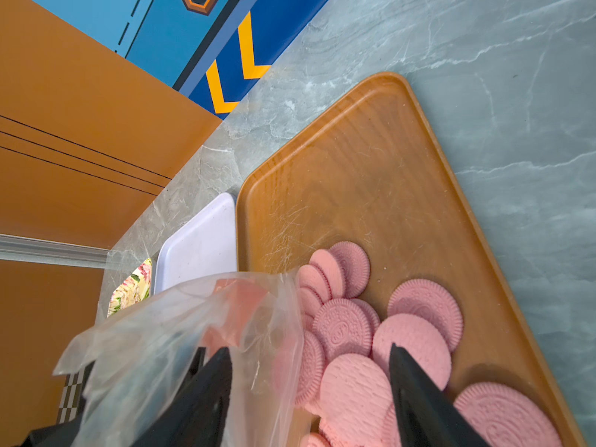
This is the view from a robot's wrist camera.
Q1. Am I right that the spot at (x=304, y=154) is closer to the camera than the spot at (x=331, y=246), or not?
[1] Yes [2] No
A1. [2]

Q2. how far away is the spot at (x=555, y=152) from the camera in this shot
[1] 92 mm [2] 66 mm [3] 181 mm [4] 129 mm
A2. [4]

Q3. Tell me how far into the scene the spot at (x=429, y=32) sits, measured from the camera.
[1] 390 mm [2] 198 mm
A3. [2]

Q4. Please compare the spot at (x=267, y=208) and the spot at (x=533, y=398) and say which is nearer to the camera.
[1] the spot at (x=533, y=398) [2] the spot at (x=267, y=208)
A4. [1]

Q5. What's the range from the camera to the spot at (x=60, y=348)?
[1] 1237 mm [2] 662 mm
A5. [2]

